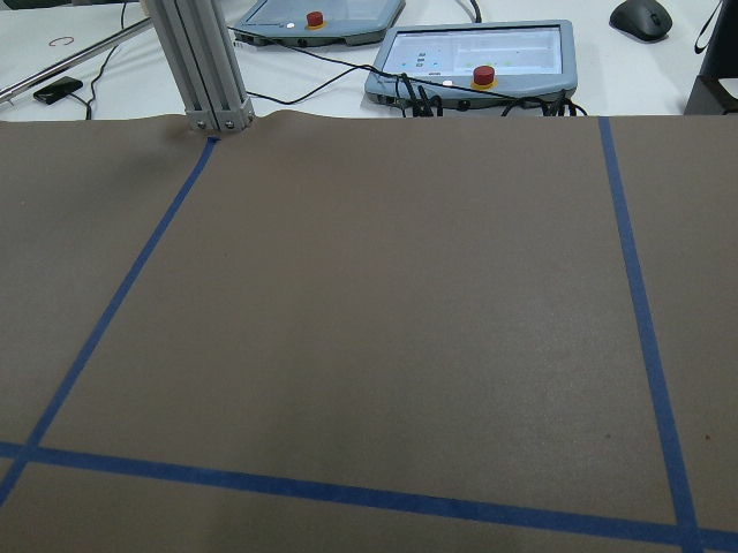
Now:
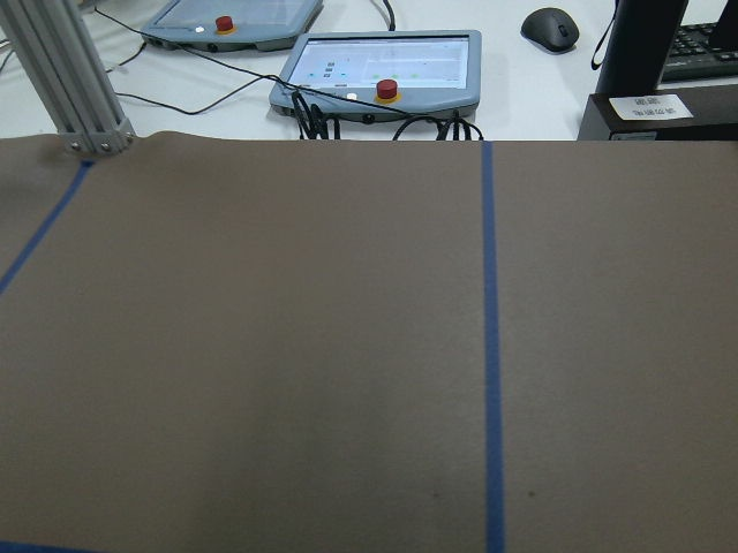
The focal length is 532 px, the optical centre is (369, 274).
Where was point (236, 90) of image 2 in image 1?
[330, 81]
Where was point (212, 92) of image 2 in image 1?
[305, 84]
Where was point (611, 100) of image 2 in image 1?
[721, 81]
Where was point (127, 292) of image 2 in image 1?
[266, 252]
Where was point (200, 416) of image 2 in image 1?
[352, 363]
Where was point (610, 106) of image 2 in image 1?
[720, 86]
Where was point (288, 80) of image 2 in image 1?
[382, 69]
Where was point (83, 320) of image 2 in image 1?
[228, 277]
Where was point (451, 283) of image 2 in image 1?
[586, 247]
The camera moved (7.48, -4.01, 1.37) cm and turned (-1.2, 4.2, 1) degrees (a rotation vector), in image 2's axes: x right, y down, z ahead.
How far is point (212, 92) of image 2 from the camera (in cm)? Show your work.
Same point in image 1: (305, 84)
Lens distortion: small
Corrected for the turn = (305, 84) rotated by (1.2, -4.2, -1) degrees = (261, 70)
Disparity in x = 261 - 212 = 49 px
Pixels from centre = 261 - 369 = -108 px
Depth = (focal length * move right - pixels from centre * move ahead) / disparity = (532 * 7.48 - (-108) * 1.37) / 49 = (3979.36 - (-147.96)) / 49 = 4127.32 / 49 = 84.2 cm
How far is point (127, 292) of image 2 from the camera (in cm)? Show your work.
Same point in image 1: (266, 252)
Lens distortion: small
Corrected for the turn = (266, 252) rotated by (1.2, -4.2, -1) degrees = (224, 243)
Disparity in x = 224 - 127 = 97 px
Pixels from centre = 224 - 369 = -145 px
Depth = (focal length * move right - pixels from centre * move ahead) / disparity = (532 * 7.48 - (-145) * 1.37) / 97 = (3979.36 - (-198.65)) / 97 = 4178.01 / 97 = 43.1 cm
